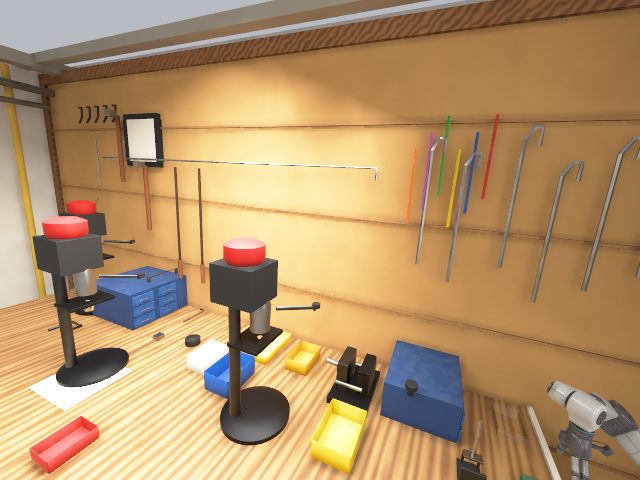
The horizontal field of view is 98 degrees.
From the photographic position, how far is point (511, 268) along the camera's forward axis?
1.470m

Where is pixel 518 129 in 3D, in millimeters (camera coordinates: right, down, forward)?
(959, -534, 1356)

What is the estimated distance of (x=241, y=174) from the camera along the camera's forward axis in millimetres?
2043

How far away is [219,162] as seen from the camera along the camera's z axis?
202.7 cm

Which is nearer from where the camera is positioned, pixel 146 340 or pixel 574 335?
pixel 574 335

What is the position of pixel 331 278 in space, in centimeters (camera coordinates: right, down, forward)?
(7.8, 26.1, 190.0)

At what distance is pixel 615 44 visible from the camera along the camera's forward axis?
3.860 ft

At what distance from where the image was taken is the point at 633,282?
1287 mm

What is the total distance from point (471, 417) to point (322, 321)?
39.25 inches

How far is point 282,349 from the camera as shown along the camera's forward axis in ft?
6.414

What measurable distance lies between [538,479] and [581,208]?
1173 millimetres

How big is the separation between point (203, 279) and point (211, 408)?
1094 millimetres

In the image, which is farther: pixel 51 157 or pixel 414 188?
pixel 51 157

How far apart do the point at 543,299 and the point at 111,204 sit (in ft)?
11.346

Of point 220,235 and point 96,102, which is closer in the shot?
point 220,235

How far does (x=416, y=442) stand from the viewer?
1.310 meters

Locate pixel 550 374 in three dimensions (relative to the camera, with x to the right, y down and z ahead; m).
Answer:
(1.218, 0.711, 1.484)

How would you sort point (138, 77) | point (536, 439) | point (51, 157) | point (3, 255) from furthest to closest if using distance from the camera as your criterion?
1. point (51, 157)
2. point (3, 255)
3. point (138, 77)
4. point (536, 439)

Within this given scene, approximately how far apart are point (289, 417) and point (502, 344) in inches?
47.67

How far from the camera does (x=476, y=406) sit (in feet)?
5.072

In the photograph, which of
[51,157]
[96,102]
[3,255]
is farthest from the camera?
[51,157]

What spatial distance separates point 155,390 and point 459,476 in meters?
1.514

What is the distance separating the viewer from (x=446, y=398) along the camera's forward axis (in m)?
1.321
